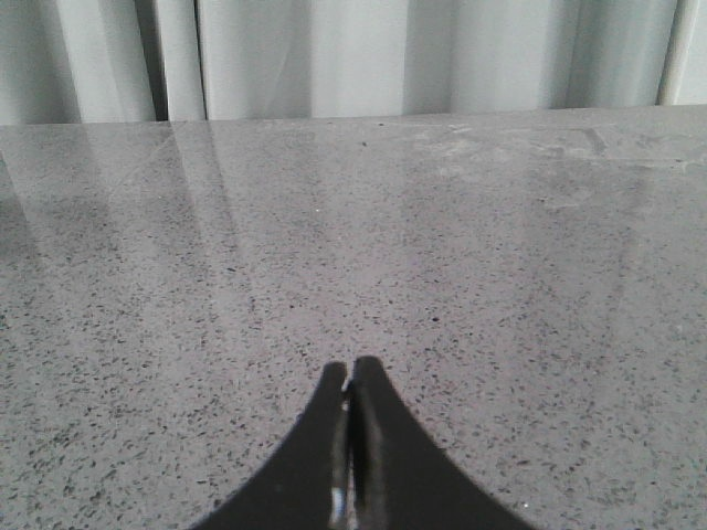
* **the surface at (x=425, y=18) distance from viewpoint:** 0.599m
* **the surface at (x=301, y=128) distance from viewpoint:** 0.597m
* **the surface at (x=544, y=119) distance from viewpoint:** 0.601m
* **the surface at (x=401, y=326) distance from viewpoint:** 0.268m
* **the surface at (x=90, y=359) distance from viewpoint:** 0.252m
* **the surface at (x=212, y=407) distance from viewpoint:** 0.222m
